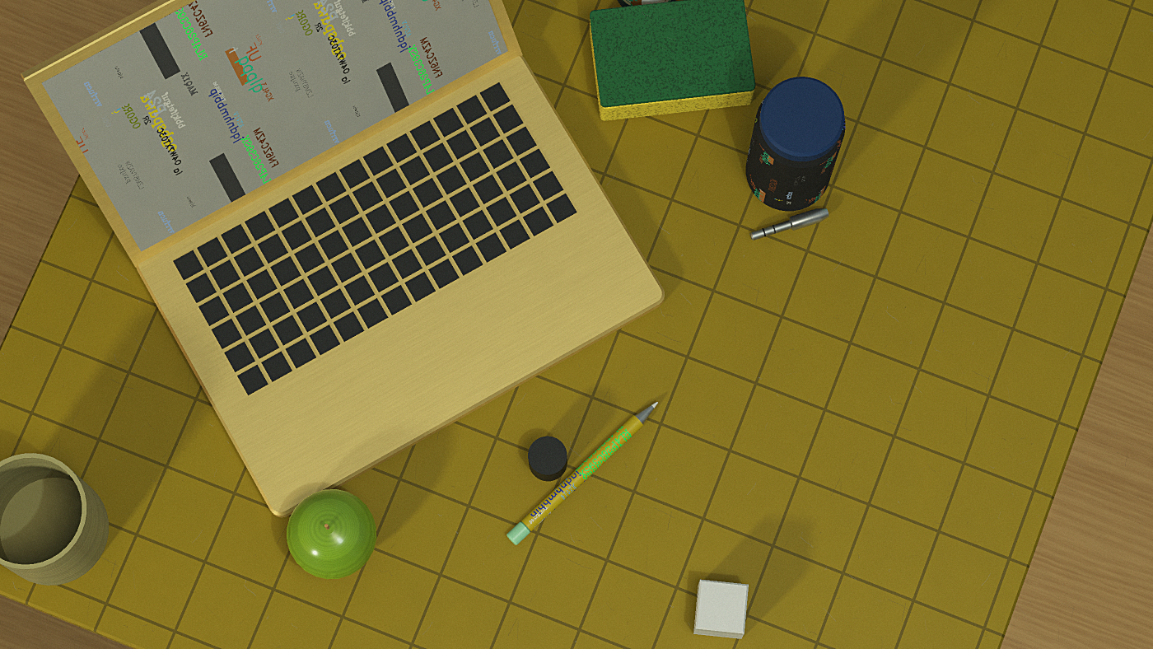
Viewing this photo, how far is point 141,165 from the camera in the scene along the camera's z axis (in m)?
1.749

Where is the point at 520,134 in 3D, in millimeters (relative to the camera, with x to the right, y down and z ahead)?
(-39, -135, 1825)

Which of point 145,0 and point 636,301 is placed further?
point 145,0

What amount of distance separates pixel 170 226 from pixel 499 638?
36.6 cm

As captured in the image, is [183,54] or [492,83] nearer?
[183,54]

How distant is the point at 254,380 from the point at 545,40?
32.3 cm

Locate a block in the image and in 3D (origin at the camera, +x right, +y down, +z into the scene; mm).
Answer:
(721, 609), at (97, 191, 1726)

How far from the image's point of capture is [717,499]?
1.778 m

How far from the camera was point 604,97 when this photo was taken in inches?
71.08

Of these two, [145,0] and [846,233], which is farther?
[145,0]

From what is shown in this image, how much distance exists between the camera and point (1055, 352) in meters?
1.801

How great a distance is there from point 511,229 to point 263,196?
17.6 cm

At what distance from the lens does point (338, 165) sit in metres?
1.821

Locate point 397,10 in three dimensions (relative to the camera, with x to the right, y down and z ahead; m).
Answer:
(-0.123, -0.215, 1.762)

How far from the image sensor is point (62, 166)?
2511 millimetres

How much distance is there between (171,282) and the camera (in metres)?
1.802

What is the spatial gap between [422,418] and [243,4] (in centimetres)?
30.9

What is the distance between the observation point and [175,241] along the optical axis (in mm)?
1807

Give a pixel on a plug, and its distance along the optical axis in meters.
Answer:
(792,223), 1.812 meters
